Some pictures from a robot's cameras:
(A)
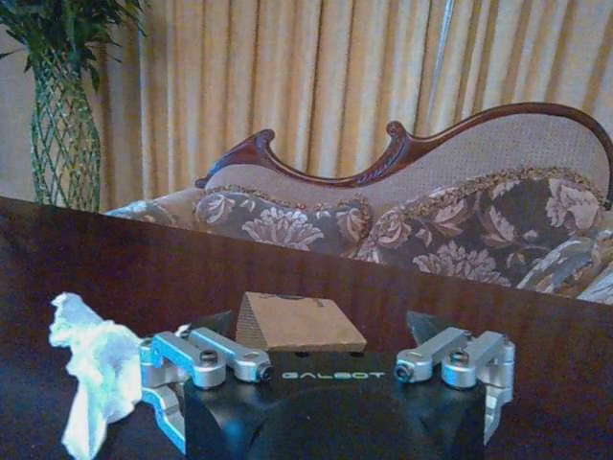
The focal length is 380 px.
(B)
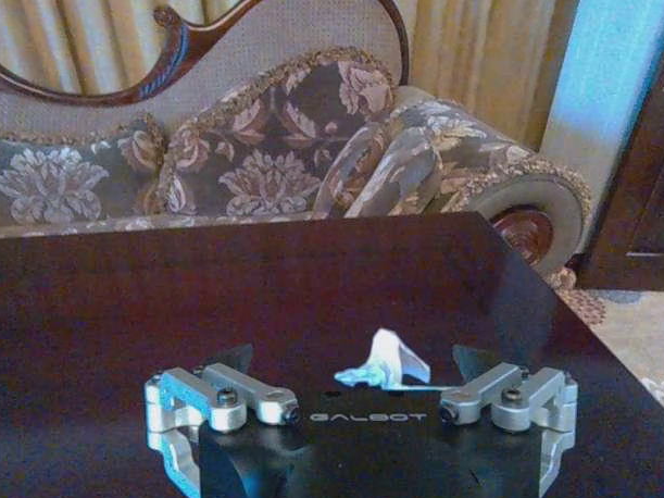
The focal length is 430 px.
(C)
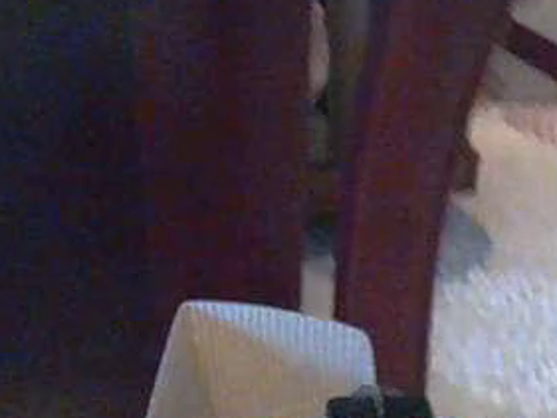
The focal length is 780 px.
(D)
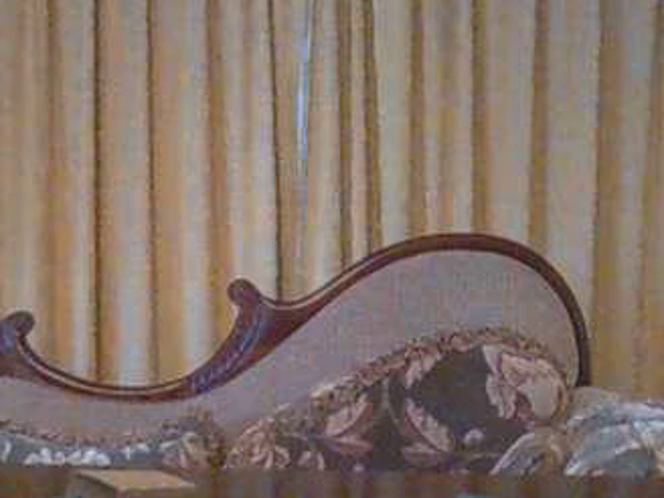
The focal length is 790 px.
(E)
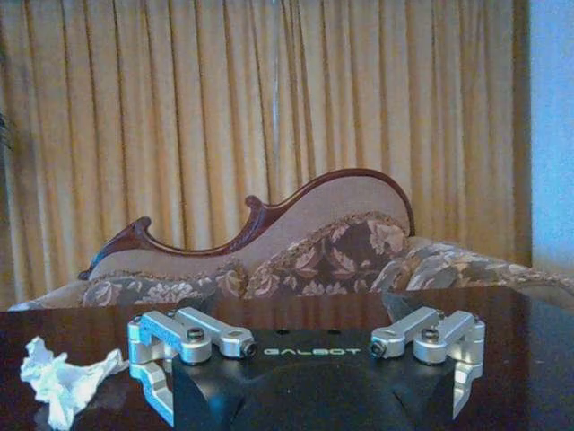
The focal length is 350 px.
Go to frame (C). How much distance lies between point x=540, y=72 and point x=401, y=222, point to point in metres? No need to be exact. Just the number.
1.8
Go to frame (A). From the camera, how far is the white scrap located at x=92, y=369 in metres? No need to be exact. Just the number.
0.2
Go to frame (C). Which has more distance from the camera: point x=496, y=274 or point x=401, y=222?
point x=496, y=274
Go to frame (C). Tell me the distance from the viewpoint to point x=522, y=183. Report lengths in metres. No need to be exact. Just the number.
1.5
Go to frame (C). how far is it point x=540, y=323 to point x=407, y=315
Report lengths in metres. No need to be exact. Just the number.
0.7
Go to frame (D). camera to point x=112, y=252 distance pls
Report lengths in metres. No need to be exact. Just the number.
2.4
